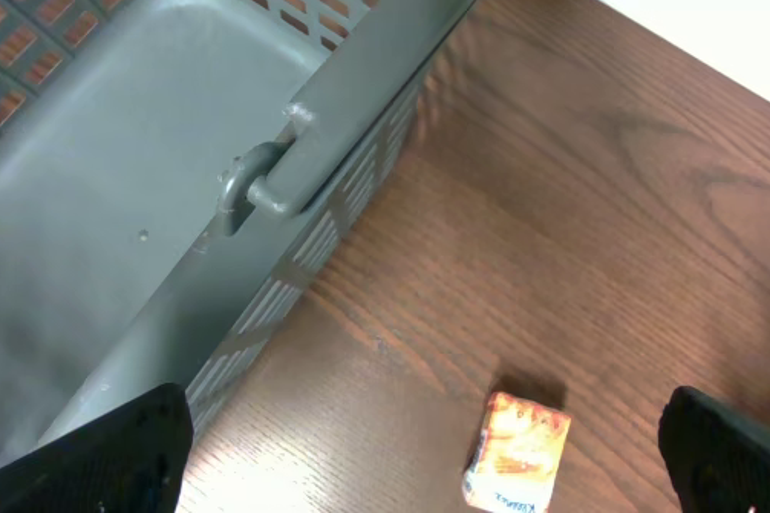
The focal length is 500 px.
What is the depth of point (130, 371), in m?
0.148
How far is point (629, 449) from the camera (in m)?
0.361
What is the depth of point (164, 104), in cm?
38.3
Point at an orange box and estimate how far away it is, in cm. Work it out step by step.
Position in the image: (512, 473)
Edges: (480, 447), (556, 470)
Apparent size = sqrt((556 - 480)^2 + (470 - 447)^2) = 79 px
Physical size: about 5.2 cm
Depth = focal length * physical size / apparent size = 500 * 5.2 / 79 = 32.9 cm
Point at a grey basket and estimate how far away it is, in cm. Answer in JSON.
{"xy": [130, 250], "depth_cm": 35.9}
